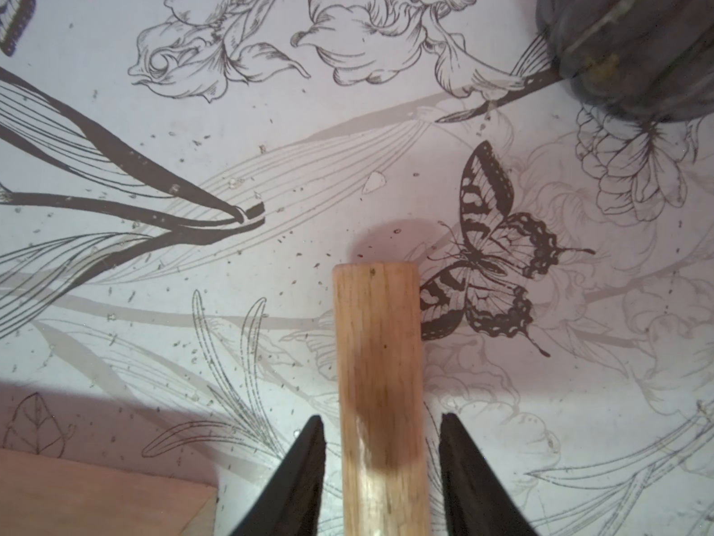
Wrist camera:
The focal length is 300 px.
The TCP, moving up or down in the tool frame to center on the wooden block at (22, 493), needs to go 0.040 m down.
For the fingers to line up with the wooden block at (22, 493), the hand should shift 0.141 m to the left.
